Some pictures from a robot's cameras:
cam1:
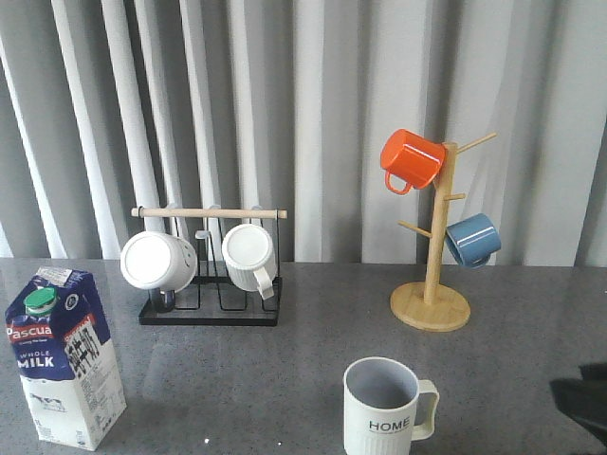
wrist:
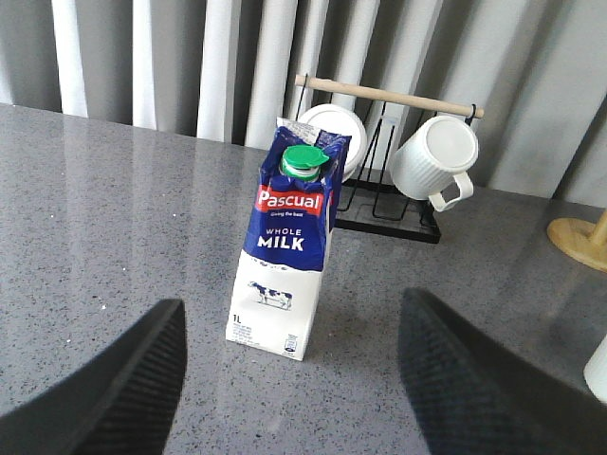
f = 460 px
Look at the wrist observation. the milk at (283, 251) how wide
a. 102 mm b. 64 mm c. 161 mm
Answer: b
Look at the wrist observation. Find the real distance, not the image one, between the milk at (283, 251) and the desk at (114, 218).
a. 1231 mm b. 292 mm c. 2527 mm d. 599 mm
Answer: b
